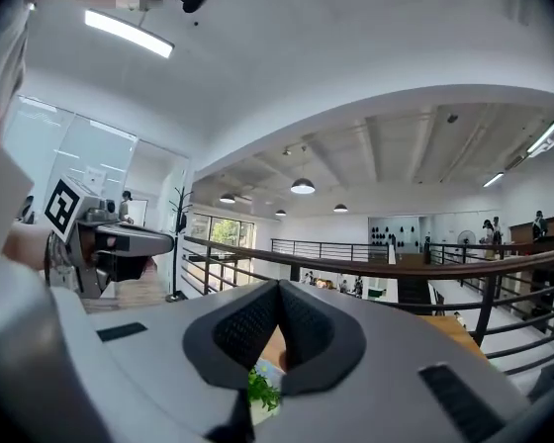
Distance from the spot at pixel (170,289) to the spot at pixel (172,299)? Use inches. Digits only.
7
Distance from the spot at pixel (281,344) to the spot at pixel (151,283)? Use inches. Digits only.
120
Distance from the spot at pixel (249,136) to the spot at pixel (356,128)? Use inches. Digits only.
112
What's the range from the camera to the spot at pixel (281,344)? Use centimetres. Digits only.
42
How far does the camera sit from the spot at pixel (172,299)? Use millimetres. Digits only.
1864
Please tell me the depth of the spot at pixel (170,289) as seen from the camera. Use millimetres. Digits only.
1972
